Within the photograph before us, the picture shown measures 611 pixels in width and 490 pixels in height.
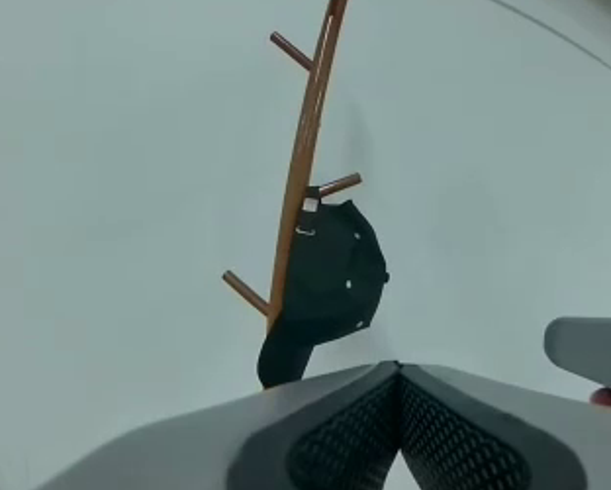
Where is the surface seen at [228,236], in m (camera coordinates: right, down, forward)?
(-0.157, -0.017, 0.621)

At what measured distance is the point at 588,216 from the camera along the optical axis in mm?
634

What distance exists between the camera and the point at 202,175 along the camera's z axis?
620mm

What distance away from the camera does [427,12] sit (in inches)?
24.45

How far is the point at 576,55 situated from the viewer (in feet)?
2.049

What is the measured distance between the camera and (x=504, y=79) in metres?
0.626

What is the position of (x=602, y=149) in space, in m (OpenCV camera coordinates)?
(0.970, -0.318, 0.631)

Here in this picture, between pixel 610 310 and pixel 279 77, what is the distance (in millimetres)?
1229

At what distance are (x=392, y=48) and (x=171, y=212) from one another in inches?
24.99

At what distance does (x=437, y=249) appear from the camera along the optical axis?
0.630 metres

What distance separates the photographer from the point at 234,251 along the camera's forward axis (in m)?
0.622

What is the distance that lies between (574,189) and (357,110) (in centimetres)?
70.2

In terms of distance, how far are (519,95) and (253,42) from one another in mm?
733

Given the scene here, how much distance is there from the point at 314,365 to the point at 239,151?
47.3 cm

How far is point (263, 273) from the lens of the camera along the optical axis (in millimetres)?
622

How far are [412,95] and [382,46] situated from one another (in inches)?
5.88

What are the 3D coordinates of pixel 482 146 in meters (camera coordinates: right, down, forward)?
(0.438, -0.254, 0.629)

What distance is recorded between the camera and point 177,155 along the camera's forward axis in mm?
619
